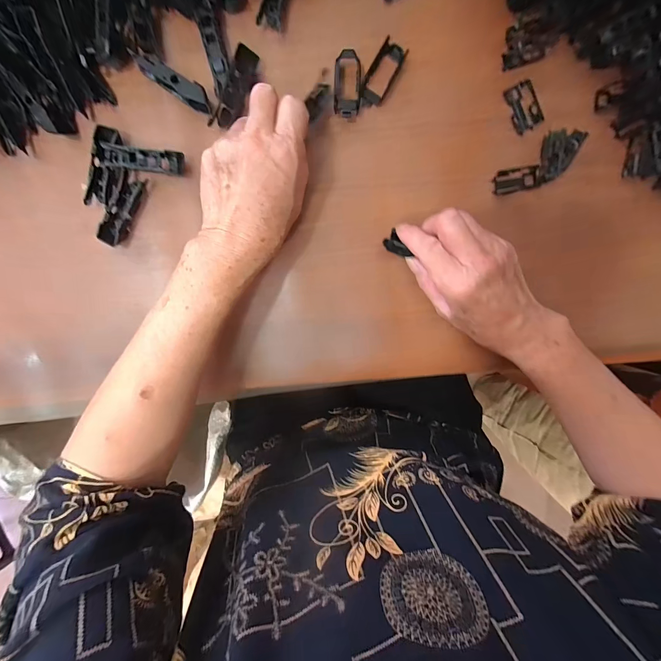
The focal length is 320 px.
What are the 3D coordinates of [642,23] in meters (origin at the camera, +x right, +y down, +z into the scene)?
(0.246, -0.242, 0.249)

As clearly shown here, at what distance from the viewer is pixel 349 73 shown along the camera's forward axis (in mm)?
270

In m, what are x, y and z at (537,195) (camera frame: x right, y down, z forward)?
(0.193, -0.127, 0.295)

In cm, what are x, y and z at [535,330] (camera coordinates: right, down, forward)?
(16.9, 0.0, 26.1)

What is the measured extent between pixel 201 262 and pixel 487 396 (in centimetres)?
91.8

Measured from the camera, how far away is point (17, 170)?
0.939 ft

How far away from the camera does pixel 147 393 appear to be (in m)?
0.224

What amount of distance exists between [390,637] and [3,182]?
46.8 centimetres

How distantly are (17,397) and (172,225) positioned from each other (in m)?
0.235

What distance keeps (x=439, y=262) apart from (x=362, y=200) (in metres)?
0.097

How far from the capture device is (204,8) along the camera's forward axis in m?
0.251

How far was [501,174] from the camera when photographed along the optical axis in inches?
11.31

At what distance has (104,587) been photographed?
0.178m

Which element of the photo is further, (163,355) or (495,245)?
(495,245)

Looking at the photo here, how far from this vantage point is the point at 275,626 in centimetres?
19.4

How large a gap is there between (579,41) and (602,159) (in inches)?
3.85

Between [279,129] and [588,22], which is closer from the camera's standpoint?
[279,129]

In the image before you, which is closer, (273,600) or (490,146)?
(273,600)

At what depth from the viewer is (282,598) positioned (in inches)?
8.24

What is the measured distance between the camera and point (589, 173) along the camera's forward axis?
290 mm

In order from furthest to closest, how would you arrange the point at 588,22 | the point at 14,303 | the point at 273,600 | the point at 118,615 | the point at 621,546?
the point at 14,303, the point at 588,22, the point at 621,546, the point at 273,600, the point at 118,615

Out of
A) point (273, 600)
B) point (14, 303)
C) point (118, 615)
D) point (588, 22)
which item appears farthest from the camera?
point (14, 303)

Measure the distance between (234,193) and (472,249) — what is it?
0.185m
